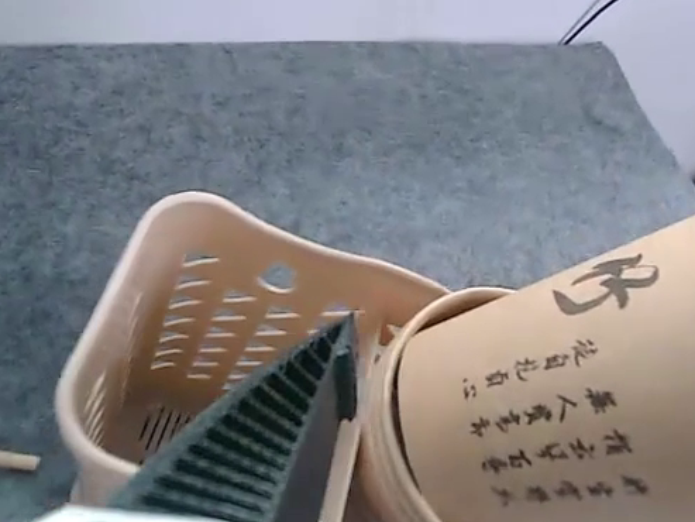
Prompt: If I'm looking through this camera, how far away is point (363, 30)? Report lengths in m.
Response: 0.553 meters

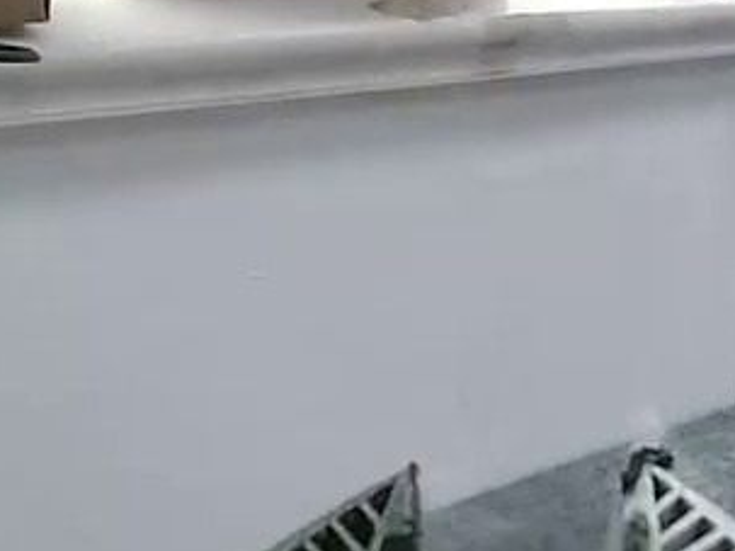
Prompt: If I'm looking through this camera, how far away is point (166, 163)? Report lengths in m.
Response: 0.437 meters

